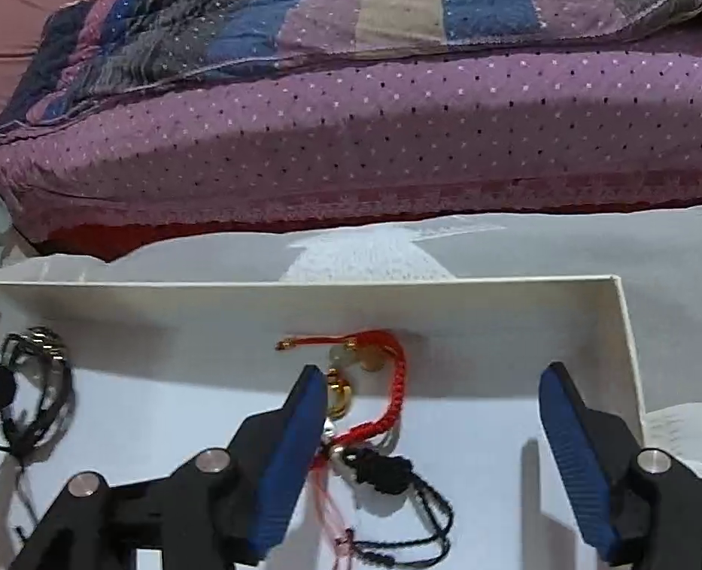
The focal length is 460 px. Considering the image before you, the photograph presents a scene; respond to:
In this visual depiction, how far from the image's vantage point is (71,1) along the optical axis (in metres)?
1.338

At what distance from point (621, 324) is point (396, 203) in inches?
30.07

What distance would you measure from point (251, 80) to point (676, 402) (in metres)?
0.858

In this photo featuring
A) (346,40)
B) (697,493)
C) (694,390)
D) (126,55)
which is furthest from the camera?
(126,55)

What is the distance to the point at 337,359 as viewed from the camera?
0.155m

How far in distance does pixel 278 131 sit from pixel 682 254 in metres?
0.718

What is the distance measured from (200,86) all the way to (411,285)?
0.876 m

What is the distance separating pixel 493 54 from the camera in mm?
665

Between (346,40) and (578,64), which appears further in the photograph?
(346,40)

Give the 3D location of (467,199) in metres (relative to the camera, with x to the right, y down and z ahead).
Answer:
(0.211, -0.156, 0.816)

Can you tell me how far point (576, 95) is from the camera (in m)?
0.614

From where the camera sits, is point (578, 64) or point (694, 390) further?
point (578, 64)

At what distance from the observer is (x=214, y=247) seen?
0.212 m

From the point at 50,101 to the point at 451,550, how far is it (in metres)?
1.402

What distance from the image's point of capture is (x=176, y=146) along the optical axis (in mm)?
827

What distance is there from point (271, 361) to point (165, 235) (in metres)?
0.971

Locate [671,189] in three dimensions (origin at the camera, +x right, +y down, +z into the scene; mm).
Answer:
(586, -172, 693)

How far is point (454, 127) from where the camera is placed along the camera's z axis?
70.1cm

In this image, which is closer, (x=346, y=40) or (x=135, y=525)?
(x=135, y=525)

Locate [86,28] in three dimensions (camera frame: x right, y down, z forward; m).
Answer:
(-0.869, -0.758, 1.114)

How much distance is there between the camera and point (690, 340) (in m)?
0.127

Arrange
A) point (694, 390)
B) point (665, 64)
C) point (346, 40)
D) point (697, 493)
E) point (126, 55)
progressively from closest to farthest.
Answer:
point (697, 493), point (694, 390), point (665, 64), point (346, 40), point (126, 55)

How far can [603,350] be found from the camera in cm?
11.7
